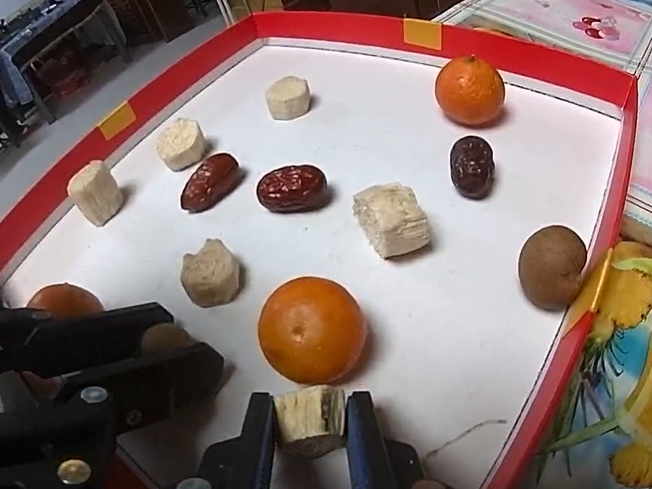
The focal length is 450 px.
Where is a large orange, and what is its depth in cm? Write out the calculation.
Location: (313, 333)
Endpoints: (257, 330), (366, 330)
Size in pixels = 366 - 257 = 109 px
True size ~ 3.1 cm
Distance from the camera = focal length * true size / size in pixels = 450 * 3.1 / 109 = 12.8 cm
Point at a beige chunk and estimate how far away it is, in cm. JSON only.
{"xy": [92, 186], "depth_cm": 19.9}
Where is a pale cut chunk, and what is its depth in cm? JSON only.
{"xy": [181, 144], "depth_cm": 21.2}
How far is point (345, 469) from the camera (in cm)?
12.1
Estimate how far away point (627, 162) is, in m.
0.126
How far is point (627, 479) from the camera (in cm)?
9.7
